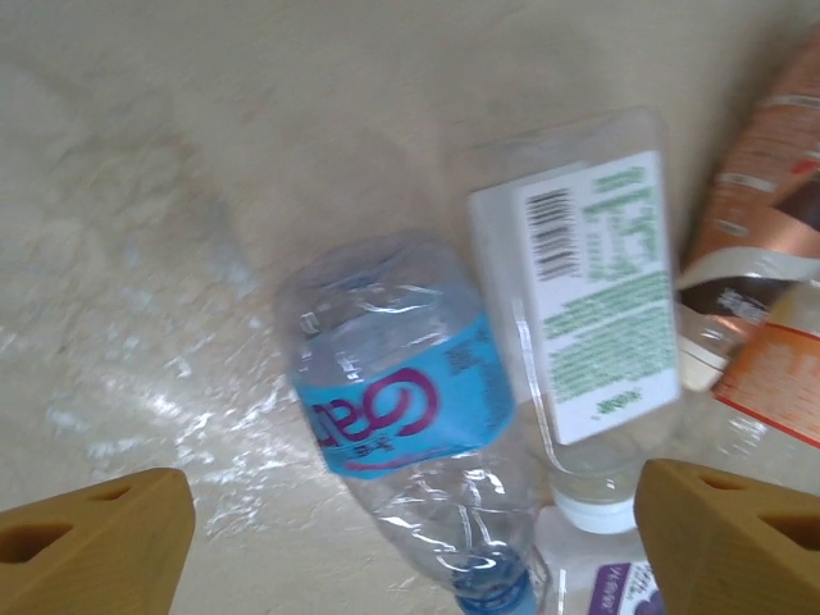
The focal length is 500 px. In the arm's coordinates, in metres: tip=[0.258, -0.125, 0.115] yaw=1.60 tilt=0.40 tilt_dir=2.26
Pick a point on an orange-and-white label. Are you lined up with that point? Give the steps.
Orange-and-white label: at (773, 381)
Spot straight below the gripper: (351, 389)
Error right in the image: about 0.181 m
Error up in the image: about -0.021 m
Image right, in the arm's axes = (cos(yaw), sin(yaw)) = (cos(1.60), sin(1.60)) = (-0.029, 1.000)
Image up, in the arm's axes = (-sin(yaw), cos(yaw)) = (-1.000, -0.029)
Move = error right * image right + error up * image up = 0.181 * (-0.029, 1.000) + (-0.021) * (-1.000, -0.029) = (0.016, 0.182) m
Goal = tip + move = (0.258, -0.125) + (0.016, 0.182) = (0.274, 0.057) m
Distance to move = sqrt(0.016^2 + 0.182^2) = 0.183 m
Lined up (within 0.02 m)? 0.183 >= 0.02, so no
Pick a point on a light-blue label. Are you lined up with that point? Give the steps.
Light-blue label: at (445, 402)
Spot straight below the gripper: (351, 389)
Error right in the image: about 0.027 m
Error up in the image: about -0.006 m
Image right, in the arm's axes = (cos(yaw), sin(yaw)) = (cos(1.60), sin(1.60)) = (-0.029, 1.000)
Image up, in the arm's axes = (-sin(yaw), cos(yaw)) = (-1.000, -0.029)
Move = error right * image right + error up * image up = 0.027 * (-0.029, 1.000) + (-0.006) * (-1.000, -0.029) = (0.005, 0.027) m
Goal = tip + move = (0.258, -0.125) + (0.005, 0.027) = (0.263, -0.098) m
Distance to move = sqrt(0.005^2 + 0.027^2) = 0.027 m
Lined up (within 0.02 m)? 0.027 >= 0.02, so no
